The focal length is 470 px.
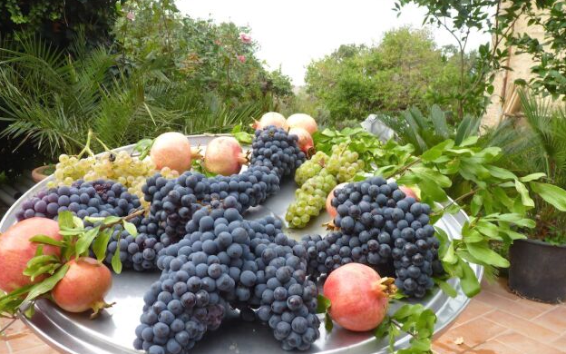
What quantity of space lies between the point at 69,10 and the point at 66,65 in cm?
126

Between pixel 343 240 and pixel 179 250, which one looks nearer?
pixel 179 250

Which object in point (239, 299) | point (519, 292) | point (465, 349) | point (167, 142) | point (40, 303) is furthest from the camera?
point (519, 292)

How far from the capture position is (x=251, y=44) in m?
7.03

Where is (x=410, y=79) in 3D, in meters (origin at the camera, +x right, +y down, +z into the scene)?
(2.75, -2.11, 10.12)

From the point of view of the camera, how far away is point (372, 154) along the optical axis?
1299 millimetres

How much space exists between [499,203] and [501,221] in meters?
0.16

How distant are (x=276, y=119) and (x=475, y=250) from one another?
888 mm

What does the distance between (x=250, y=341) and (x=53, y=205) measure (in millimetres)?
554

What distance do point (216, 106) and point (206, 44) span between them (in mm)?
2818

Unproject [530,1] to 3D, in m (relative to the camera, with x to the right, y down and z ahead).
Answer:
(2.02, -1.43, 3.83)

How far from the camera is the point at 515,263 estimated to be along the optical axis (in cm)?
367

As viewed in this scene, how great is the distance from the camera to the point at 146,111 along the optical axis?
3.18m

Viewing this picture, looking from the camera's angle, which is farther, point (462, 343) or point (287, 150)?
point (462, 343)

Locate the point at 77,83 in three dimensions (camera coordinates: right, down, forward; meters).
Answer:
(-1.52, -0.69, 3.46)

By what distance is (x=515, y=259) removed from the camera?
3.66 metres

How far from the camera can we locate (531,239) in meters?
3.60

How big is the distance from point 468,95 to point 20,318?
4.06 metres

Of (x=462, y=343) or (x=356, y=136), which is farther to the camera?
(x=462, y=343)

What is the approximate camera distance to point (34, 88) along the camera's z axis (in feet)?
11.2

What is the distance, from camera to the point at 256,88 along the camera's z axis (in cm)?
652

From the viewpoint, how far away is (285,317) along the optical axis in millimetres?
687

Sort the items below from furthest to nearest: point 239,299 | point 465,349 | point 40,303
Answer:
1. point 465,349
2. point 40,303
3. point 239,299
